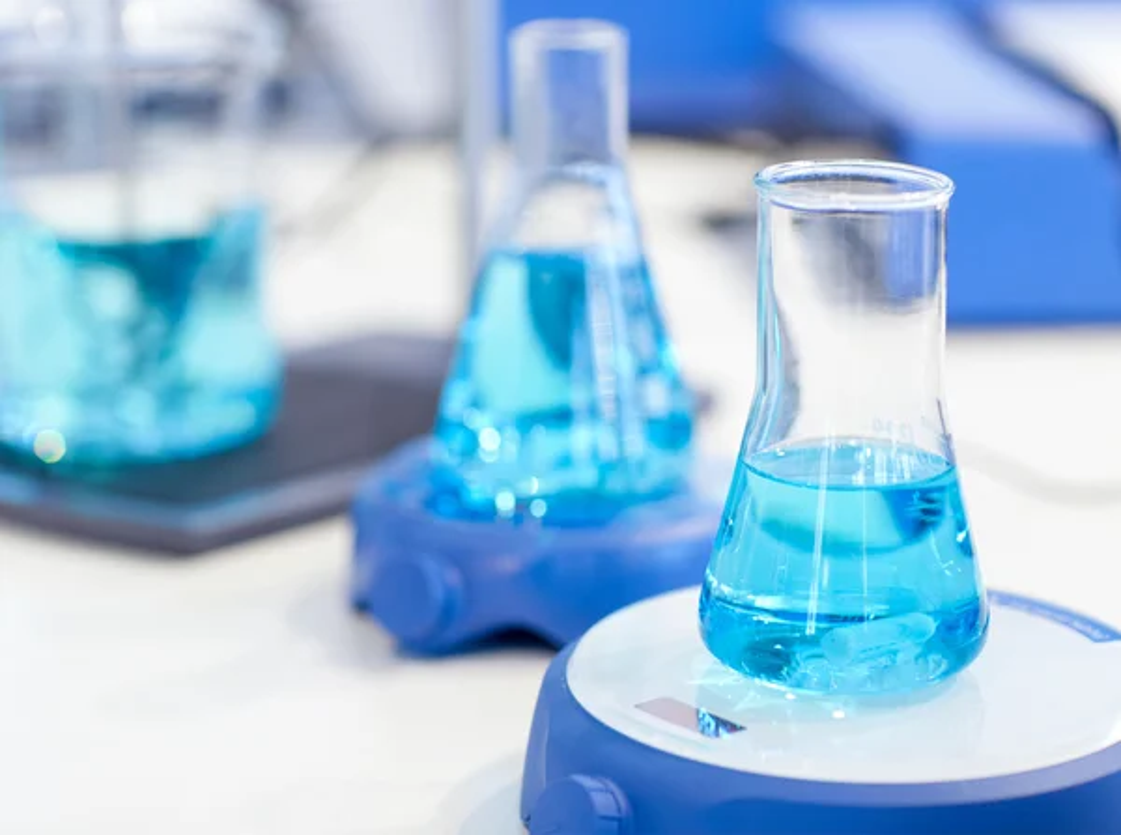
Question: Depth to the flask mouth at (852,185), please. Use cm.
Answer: Around 61 cm.

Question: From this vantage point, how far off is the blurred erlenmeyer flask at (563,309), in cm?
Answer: Around 75 cm.

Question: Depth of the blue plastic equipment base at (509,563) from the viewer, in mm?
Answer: Around 736 mm.

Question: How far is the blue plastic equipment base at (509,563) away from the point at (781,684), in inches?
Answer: Around 6 in.

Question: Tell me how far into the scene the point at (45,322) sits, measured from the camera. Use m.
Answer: Around 0.89 m.

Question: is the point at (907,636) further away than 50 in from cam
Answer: No.

